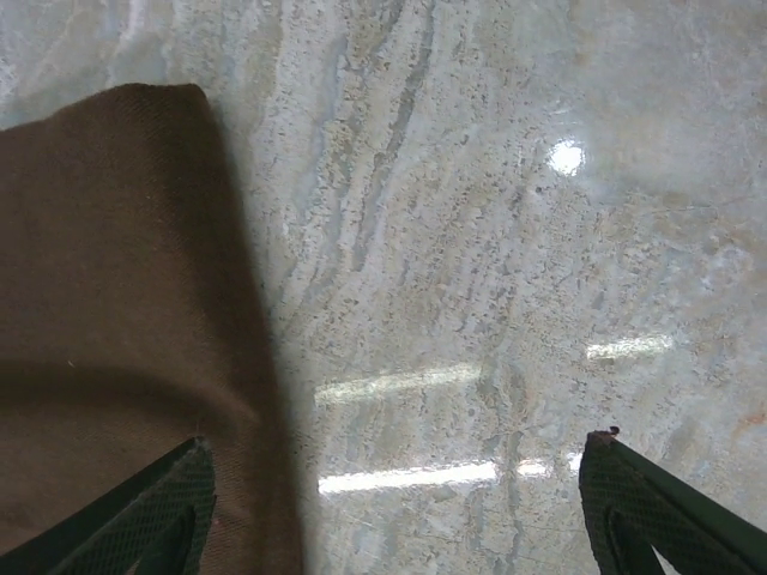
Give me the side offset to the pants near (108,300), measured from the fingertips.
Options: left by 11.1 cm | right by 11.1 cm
left by 11.1 cm
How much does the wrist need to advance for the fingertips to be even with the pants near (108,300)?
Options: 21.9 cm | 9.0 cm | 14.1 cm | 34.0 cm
9.0 cm
